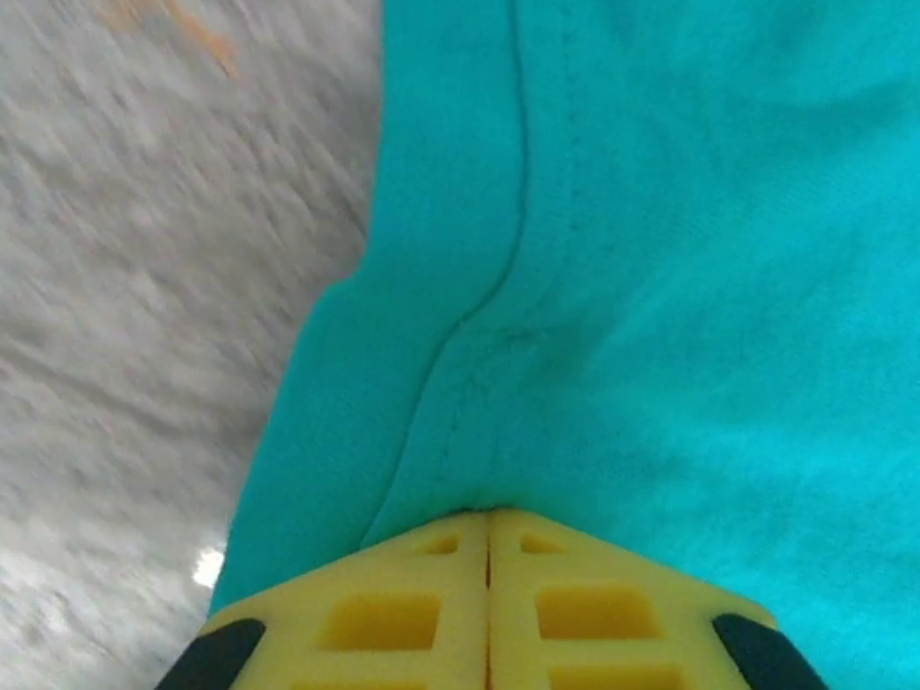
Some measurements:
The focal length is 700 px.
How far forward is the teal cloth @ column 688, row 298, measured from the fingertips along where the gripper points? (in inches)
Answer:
Roughly 0.4 inches.
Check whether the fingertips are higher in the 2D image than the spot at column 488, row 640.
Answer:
Yes.
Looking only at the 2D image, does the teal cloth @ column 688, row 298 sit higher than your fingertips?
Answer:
Yes.
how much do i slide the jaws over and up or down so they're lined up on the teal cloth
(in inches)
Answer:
1.0 inches to the right / 1.3 inches up.
